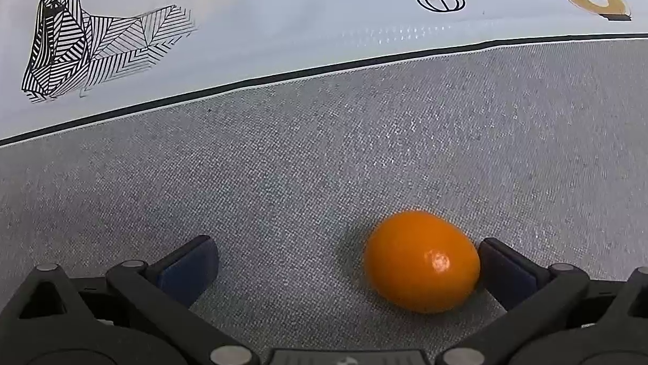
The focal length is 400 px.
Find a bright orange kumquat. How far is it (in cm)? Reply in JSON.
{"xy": [421, 260], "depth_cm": 12.4}
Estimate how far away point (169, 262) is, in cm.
10.4
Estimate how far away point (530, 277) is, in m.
0.099
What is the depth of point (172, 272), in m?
0.103
